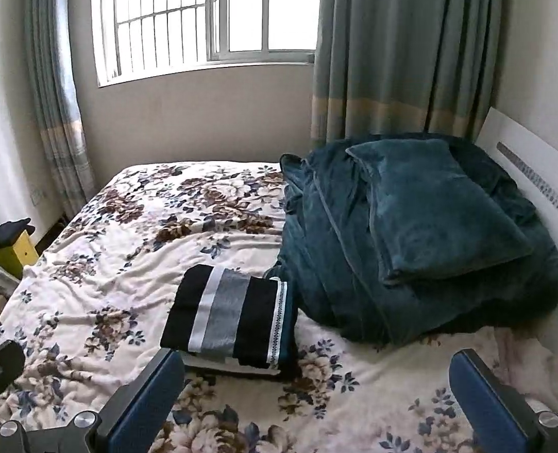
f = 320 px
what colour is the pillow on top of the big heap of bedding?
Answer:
it's a dark teal blue.
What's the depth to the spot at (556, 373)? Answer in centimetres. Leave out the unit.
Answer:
50.7
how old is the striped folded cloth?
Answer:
i can't tell its age from a photo.
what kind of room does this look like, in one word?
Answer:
bedroom
